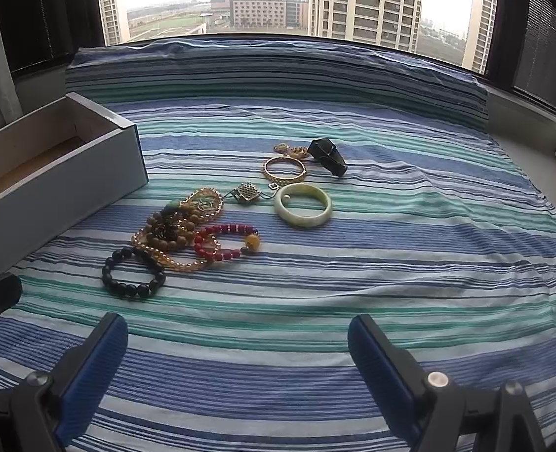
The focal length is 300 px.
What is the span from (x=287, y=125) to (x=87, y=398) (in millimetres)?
578

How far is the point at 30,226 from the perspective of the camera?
0.293m

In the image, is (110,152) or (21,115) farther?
(21,115)

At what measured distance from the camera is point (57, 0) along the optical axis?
0.558 metres

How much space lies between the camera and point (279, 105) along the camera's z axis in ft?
2.142

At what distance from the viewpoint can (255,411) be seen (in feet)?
0.719

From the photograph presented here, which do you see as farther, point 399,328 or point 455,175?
point 455,175

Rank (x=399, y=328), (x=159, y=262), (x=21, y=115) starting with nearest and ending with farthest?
(x=399, y=328) < (x=159, y=262) < (x=21, y=115)

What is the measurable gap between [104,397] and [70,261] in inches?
7.21

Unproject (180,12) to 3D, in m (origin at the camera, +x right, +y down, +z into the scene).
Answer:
(-0.261, -0.635, 0.697)

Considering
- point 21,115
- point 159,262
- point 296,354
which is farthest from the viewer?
point 21,115

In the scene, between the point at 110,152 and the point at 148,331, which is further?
the point at 110,152

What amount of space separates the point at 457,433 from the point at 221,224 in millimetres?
340

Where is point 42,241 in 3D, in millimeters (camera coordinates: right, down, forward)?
(-313, 20, 316)

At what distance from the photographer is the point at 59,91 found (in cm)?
66.5

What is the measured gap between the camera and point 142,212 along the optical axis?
1.251 ft

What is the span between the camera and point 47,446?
3.9 cm

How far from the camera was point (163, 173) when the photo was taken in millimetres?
447

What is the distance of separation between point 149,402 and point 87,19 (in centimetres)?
99.9

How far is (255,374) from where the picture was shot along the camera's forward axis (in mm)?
244

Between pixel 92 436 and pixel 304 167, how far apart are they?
0.447m

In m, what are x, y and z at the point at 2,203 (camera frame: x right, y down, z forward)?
(-0.320, -0.028, 0.245)

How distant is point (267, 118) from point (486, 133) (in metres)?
0.647
